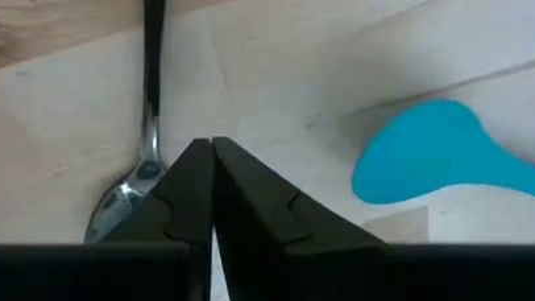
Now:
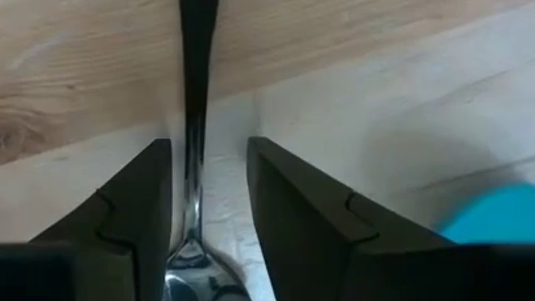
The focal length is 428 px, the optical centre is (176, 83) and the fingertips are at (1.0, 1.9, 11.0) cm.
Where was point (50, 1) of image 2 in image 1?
out of view
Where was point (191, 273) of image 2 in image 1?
[145, 186]
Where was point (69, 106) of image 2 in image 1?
[31, 19]
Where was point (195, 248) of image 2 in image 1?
[152, 167]
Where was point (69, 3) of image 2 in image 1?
out of view
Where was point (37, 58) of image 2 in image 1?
out of view
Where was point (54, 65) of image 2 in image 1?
out of view
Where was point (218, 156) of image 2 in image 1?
[174, 73]
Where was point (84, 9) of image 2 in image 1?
out of view
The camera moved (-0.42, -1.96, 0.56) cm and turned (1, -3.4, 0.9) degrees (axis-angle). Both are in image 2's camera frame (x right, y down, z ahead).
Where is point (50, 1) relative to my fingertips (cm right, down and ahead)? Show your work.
Same point in image 1: out of view, so can't triangulate
Estimated depth ≈ 9.6 cm
Right of the camera = (x - centre x) * depth / focal length = (50 - 176) * 9.6 / 428 = -2.8 cm
Down from the camera = (y - centre y) * depth / focal length = (1 - 83) * 9.6 / 428 = -1.8 cm
Offset = (right, down, depth) - fingertips = (-2.8, -1.8, 9.6) - (1.0, 1.9, 11.0) = (-3.8, -3.7, -1.4) cm
Between the fingers? no
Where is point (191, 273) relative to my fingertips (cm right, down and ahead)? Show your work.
Same point in image 1: (145, 186)
Lens distortion: small
Without the rotation = (145, 186) rotated by (-1, 3.4, -0.9) degrees = (172, 194)
Shift in y = 194 - 273 = -79 px
Pixels from centre = 194 - 83 = 111 px
Depth = (focal length * move down - pixels from centre * move ahead) / shift = (428 * (-1.96) - 111 * 0.56) / (-79) = (-838.88 - 62.16) / (-79) = -901.04 / (-79) = 11.4 cm
Right of the camera = (x - centre x) * depth / focal length = (191 - 176) * 11.4 / 428 = 0.4 cm
Down from the camera = (y - centre y) * depth / focal length = (273 - 83) * 11.4 / 428 = 5.1 cm
Offset = (right, down, depth) - fingertips = (0.4, 5.1, 11.4) - (1.0, 1.9, 11.0) = (-0.6, 3.2, 0.4) cm
Between the fingers? no
